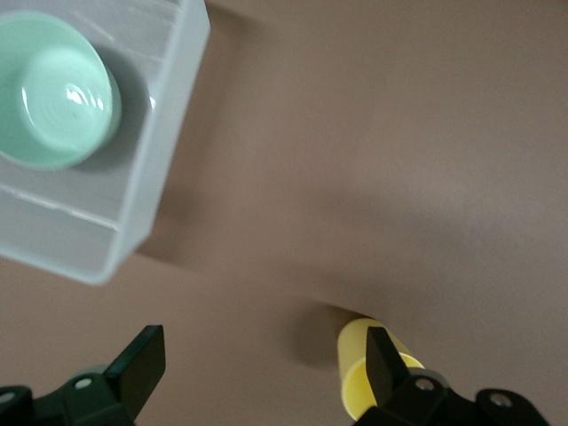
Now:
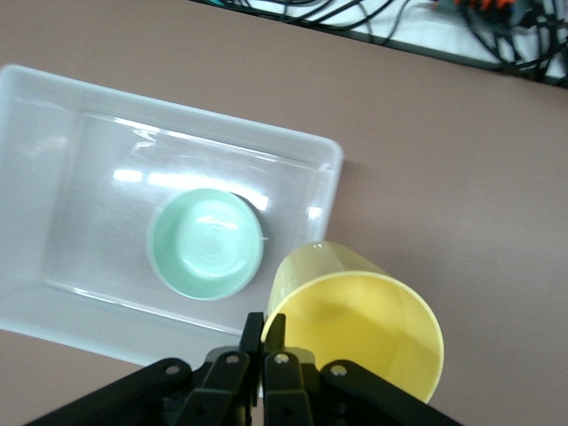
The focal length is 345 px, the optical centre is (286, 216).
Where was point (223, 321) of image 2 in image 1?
[80, 205]
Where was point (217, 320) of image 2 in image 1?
[74, 203]
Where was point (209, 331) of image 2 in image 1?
[62, 214]
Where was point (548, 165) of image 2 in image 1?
[490, 54]
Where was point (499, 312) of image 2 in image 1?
[404, 226]
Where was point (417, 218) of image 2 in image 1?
[324, 103]
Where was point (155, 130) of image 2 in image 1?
out of view
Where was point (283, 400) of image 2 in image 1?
on the gripper
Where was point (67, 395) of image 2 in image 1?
out of view
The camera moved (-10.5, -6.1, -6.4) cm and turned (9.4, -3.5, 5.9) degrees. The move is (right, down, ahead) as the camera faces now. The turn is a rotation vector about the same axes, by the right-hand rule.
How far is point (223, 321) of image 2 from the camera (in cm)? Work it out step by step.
Match in image 1: (80, 205)
Lens distortion: small
Without the rotation = (80, 205) rotated by (-9.4, 3.5, -5.9) degrees = (108, 281)
Disparity in x = 108 - 223 = -115 px
Pixels from centre = 108 - 286 = -178 px
Depth = (focal length * move right - pixels from centre * move ahead) / disparity = (345 * (-10.5) - (-178) * (-6.4)) / (-115) = (-3622.5 - 1139.2) / (-115) = -4761.7 / (-115) = 41.4 cm
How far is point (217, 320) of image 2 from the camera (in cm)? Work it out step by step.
Match in image 1: (74, 203)
Lens distortion: small
Without the rotation = (74, 203) rotated by (-9.4, 3.5, -5.9) degrees = (102, 280)
Disparity in x = 102 - 217 = -115 px
Pixels from centre = 102 - 286 = -184 px
Depth = (focal length * move right - pixels from centre * move ahead) / disparity = (345 * (-10.5) - (-184) * (-6.4)) / (-115) = (-3622.5 - 1177.6) / (-115) = -4800.1 / (-115) = 41.7 cm
